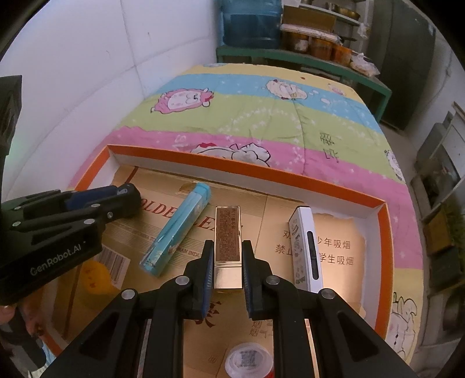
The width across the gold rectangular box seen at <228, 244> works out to 17 mm.
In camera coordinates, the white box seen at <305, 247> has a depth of 109 mm.
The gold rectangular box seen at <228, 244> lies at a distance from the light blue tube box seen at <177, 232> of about 37 mm.
